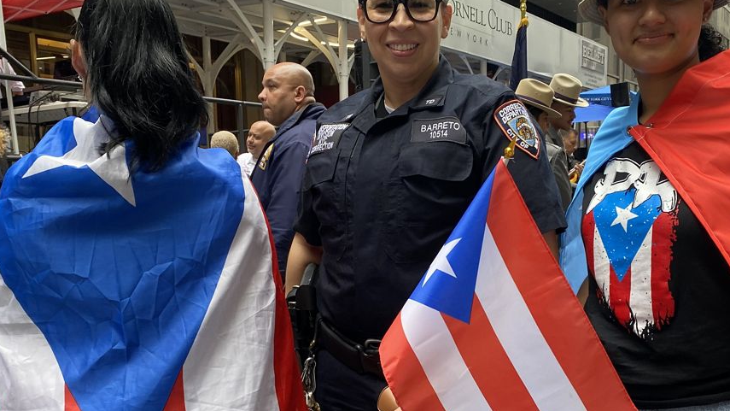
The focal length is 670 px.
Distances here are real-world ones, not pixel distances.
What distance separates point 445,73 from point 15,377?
143cm

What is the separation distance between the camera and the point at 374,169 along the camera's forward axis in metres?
1.86

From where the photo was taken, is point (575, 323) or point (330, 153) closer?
point (575, 323)

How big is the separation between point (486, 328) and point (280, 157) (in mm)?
2279

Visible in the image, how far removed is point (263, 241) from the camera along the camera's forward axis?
2002 mm

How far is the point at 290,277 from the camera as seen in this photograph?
7.40ft

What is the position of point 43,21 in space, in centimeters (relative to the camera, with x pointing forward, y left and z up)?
(1134, 515, 295)

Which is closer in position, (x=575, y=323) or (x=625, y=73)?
(x=575, y=323)

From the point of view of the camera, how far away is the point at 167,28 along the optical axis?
6.29 ft

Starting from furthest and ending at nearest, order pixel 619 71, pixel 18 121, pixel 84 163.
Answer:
pixel 619 71 > pixel 18 121 > pixel 84 163

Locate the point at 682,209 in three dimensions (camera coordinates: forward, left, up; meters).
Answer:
(1.53, -0.75, -0.01)

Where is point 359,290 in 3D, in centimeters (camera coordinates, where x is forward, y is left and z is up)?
(186, 1, -24)

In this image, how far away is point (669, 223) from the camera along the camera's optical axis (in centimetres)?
154

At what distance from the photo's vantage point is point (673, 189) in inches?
62.1

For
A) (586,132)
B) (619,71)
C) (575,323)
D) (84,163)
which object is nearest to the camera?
(575,323)

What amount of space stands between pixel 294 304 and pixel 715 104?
132 centimetres

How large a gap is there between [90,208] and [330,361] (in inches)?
31.3

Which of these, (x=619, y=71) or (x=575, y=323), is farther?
(x=619, y=71)

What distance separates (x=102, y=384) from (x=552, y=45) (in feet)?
66.9

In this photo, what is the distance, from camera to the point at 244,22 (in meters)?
10.5

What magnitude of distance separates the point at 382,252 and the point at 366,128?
39 cm

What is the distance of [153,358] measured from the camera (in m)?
1.82

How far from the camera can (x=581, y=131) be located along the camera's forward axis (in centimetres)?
1653
